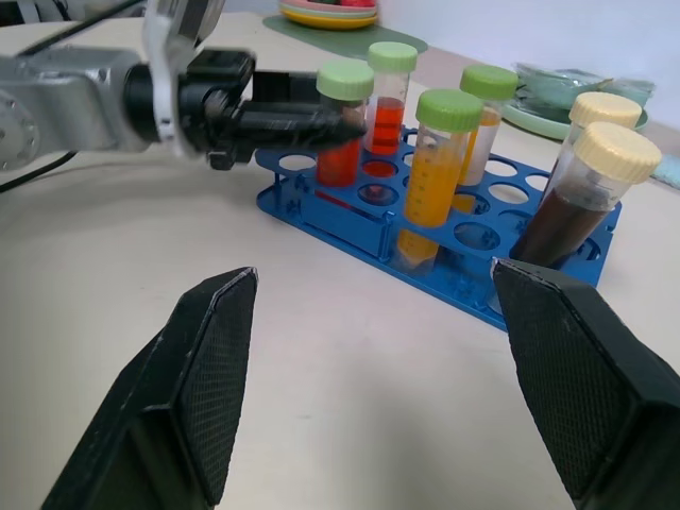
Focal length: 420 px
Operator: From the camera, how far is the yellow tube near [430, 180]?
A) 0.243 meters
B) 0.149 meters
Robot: A
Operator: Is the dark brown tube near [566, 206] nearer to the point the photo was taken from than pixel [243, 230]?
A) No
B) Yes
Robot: B
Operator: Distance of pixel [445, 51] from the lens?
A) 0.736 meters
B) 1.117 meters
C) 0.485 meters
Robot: A
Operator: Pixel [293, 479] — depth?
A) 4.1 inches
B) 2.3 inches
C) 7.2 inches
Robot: C
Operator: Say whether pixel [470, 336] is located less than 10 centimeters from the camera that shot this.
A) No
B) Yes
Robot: A
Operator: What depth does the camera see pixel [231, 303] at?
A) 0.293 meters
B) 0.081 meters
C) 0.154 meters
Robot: B
